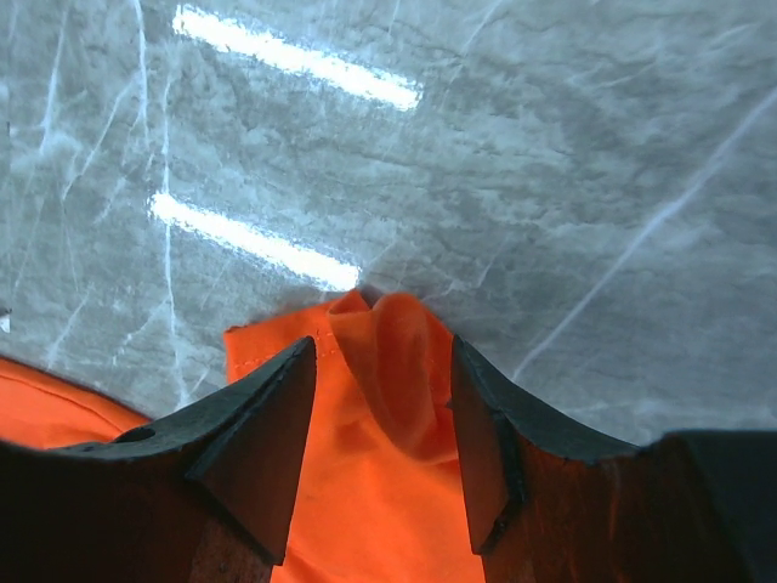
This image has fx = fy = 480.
Measure the sideways offset of the orange cloth at (46, 413) from the jaws. Round it. Spell it out.

Sixteen centimetres left.

